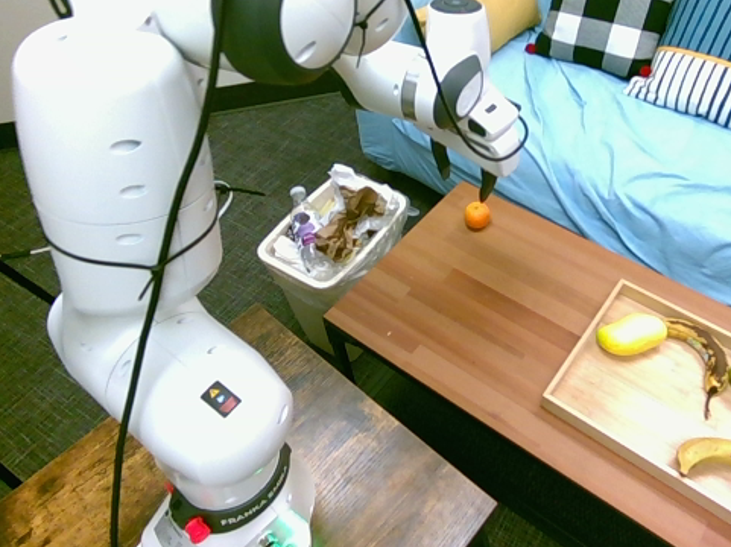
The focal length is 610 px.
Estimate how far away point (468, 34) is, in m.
0.79
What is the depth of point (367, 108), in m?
0.83
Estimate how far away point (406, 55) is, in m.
0.79
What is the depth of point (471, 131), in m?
0.91
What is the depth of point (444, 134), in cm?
99.0
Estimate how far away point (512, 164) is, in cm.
94.0
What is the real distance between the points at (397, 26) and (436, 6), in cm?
25.4
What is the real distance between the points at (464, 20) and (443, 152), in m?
0.30
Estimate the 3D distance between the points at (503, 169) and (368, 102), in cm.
23.8
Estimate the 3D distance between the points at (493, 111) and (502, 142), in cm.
4.6
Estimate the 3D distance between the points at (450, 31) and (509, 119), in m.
0.17
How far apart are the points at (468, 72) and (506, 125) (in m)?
0.13
